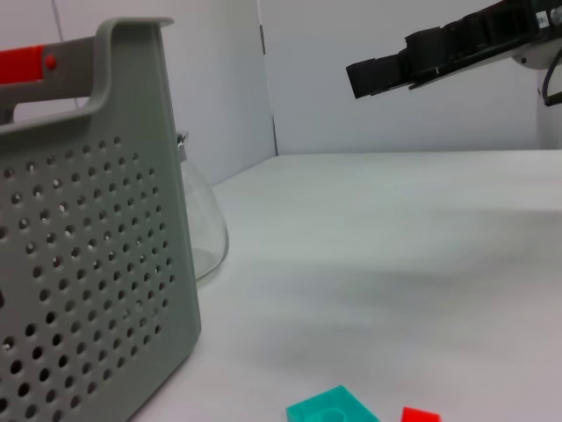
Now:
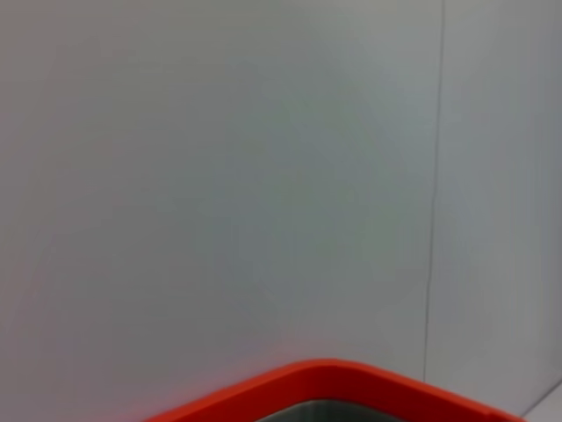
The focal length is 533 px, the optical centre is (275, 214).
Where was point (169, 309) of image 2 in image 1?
out of view
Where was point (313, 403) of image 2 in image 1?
out of view
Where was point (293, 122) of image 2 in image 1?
out of view
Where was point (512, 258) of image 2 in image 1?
[164, 28]
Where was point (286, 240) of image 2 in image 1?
out of view
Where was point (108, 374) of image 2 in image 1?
out of view
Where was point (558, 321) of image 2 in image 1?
[243, 101]
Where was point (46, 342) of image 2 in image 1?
out of view
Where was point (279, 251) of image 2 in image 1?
out of view
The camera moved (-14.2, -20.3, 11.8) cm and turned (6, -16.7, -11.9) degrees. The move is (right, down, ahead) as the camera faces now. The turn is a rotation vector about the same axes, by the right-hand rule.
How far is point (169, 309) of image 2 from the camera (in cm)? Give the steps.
Same point in image 1: out of view, so can't triangulate
Depth by eye ≈ 28.1 cm
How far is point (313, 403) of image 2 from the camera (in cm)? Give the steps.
Same point in image 1: out of view, so can't triangulate
Depth by eye ≈ 34.7 cm
